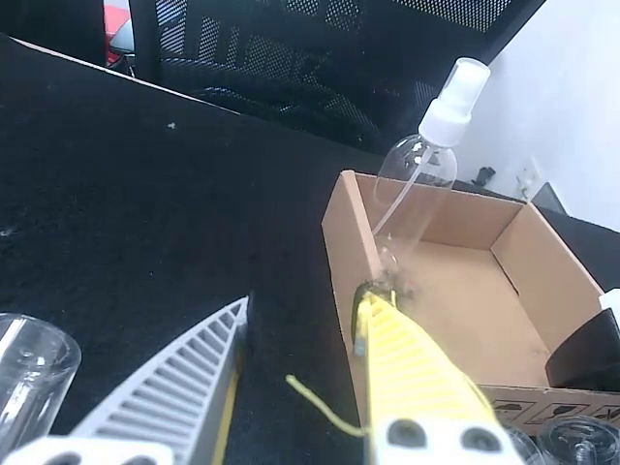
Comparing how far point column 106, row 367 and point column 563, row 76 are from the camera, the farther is point column 563, row 76.
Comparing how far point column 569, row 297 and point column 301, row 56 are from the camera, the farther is point column 301, row 56.
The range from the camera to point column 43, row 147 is 32 centimeters.
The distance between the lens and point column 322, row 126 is 68 centimeters.
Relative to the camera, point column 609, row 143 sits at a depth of 112 centimeters.
